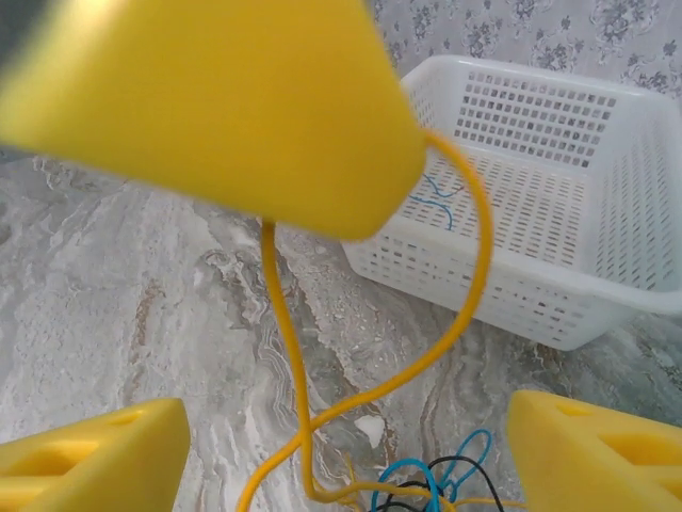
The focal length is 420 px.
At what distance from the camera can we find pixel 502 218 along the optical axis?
433 millimetres

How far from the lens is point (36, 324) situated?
33.1 centimetres

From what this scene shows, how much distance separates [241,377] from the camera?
0.30 meters

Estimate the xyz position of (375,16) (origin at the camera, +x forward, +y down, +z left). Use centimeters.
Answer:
(72.7, -42.2, -5.8)

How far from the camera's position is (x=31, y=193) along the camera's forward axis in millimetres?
463

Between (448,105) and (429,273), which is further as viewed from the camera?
(448,105)

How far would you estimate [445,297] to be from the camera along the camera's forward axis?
325mm

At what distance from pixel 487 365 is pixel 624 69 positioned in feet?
1.26

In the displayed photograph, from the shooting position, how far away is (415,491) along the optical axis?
0.24 metres

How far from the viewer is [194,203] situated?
45.4cm

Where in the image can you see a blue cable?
(439, 205)

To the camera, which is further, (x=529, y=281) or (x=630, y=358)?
(x=630, y=358)

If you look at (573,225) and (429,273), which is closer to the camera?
(429,273)

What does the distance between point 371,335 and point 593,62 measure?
16.65 inches

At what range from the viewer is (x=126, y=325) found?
0.33 metres

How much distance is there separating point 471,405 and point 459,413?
11 millimetres

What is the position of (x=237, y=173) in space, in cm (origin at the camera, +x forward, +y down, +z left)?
(4.0, -0.8, 1.0)

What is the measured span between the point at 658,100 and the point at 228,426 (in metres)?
0.50
